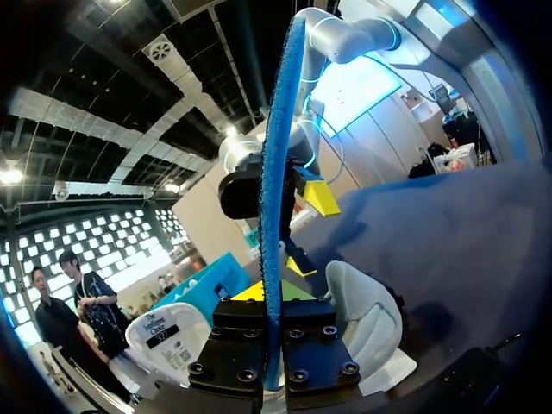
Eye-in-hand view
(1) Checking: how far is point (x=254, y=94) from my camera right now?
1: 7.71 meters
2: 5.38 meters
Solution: 2
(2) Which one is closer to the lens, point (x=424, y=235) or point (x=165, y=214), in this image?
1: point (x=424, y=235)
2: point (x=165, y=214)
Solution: 1
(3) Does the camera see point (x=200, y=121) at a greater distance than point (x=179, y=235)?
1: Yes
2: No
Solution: 2
